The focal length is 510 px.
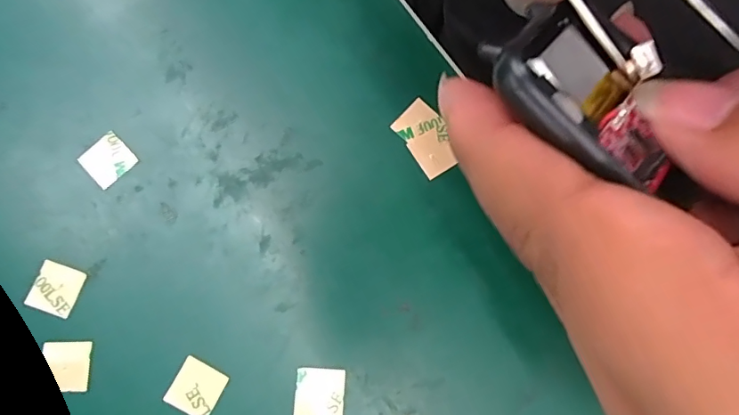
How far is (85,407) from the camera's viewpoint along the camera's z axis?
0.16m

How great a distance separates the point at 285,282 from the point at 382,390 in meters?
0.05

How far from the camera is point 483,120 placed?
0.10 metres

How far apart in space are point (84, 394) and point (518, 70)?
0.16m

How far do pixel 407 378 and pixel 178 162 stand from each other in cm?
10.7

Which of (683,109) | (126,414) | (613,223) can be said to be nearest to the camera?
(613,223)

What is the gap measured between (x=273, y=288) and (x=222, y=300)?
1.7cm

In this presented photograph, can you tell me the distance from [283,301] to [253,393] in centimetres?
3.0

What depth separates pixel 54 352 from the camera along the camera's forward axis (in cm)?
16.2

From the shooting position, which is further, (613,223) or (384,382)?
(384,382)

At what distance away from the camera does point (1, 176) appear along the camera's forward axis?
20.87 inches

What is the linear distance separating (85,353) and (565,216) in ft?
0.51

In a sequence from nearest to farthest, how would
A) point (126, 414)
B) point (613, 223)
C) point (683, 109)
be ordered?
point (613, 223), point (683, 109), point (126, 414)

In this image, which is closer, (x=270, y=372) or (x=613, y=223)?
(x=613, y=223)

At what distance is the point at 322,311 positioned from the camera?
16.7cm

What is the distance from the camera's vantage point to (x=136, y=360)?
0.16 metres

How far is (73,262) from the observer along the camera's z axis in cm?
16.9

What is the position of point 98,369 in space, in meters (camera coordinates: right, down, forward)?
(-0.087, 0.052, 0.162)

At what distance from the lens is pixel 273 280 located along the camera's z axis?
169 millimetres

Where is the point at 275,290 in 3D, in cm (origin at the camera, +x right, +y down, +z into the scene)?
(-3.1, 2.8, 16.8)

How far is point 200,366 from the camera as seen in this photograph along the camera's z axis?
16.3cm

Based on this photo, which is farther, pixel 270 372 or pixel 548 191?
pixel 270 372

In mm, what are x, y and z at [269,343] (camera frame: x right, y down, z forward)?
(-32, 44, 164)
